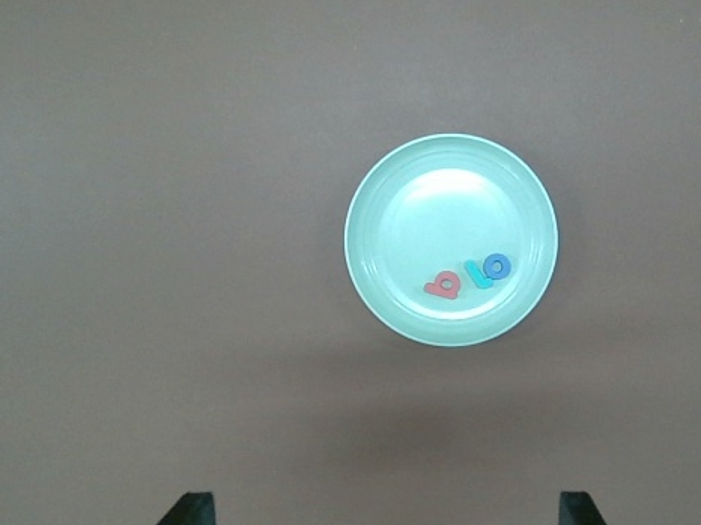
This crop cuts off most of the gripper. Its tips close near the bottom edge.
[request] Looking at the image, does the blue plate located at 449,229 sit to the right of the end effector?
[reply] yes
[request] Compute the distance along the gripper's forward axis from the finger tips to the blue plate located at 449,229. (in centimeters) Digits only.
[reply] 40.3
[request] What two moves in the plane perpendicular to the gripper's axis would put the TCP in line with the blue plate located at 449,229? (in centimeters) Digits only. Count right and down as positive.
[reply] [3.2, -8.0]
